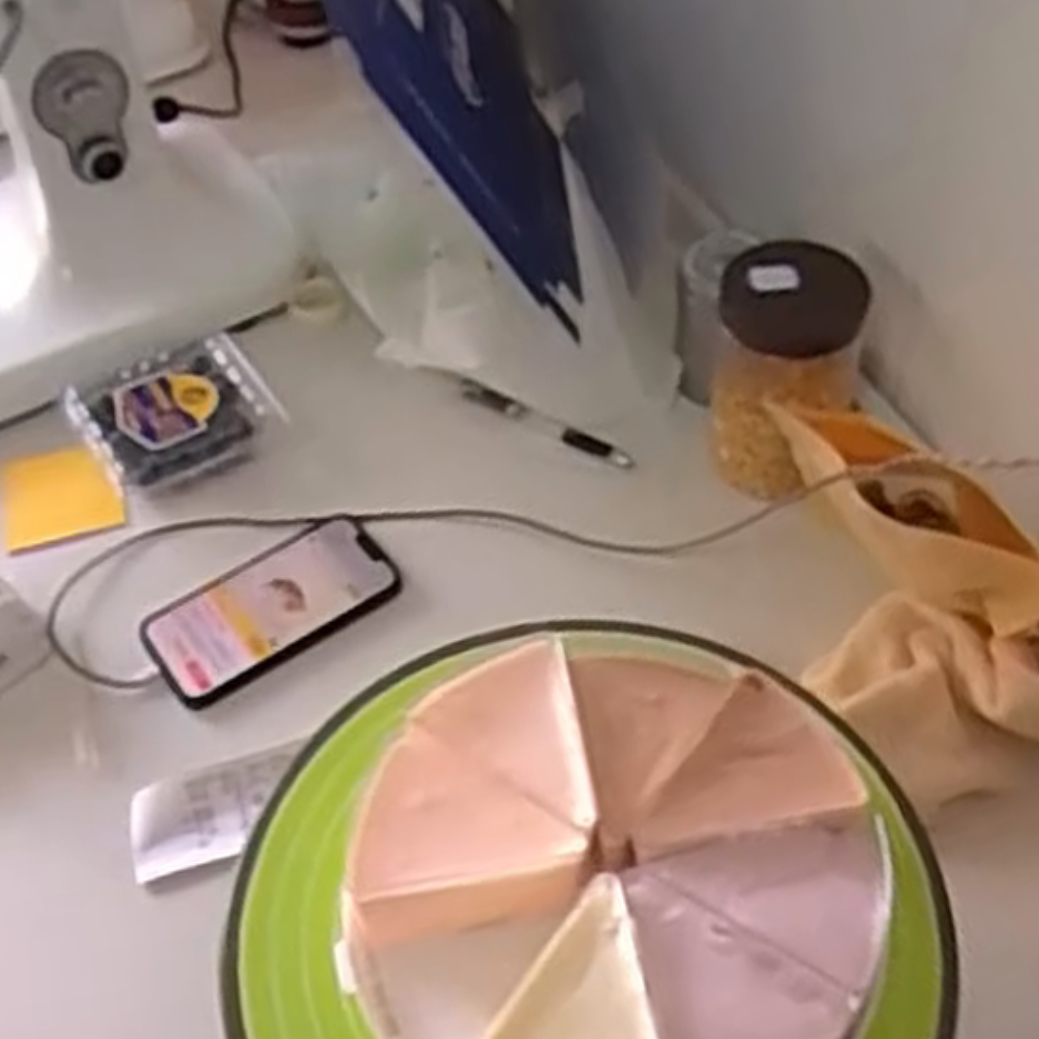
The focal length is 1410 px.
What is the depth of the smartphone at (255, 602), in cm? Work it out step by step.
Edges: (158, 674), (379, 545)
Actual size parallel to the image plane ≈ 15.3 cm
Apparent size = √((379 − 158)² + (674 − 545)²) = 256 px
Distance from the camera = focal length × actual size / apparent size = 1410 × 15.3 / 256 = 84.3 cm
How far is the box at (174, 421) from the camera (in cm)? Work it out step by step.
Edges: (93, 454), (264, 380)
Actual size parallel to the image plane ≈ 12.3 cm
Apparent size = √((264 − 93)² + (454 − 380)²) = 186 px
Distance from the camera = focal length × actual size / apparent size = 1410 × 12.3 / 186 = 93.2 cm
